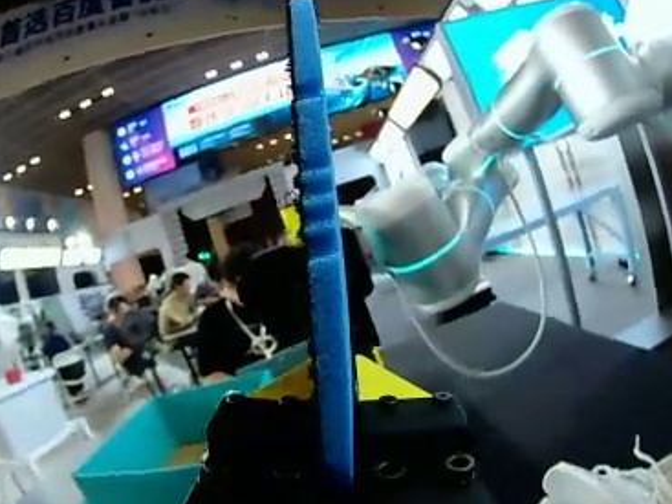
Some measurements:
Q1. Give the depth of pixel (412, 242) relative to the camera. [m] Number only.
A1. 0.463

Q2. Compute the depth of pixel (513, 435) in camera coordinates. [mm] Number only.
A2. 484

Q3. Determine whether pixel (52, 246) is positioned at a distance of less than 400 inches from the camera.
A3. Yes

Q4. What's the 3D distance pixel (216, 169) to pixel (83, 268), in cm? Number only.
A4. 276.1

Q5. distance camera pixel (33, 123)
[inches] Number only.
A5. 183.9

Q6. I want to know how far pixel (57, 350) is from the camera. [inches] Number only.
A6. 175.0

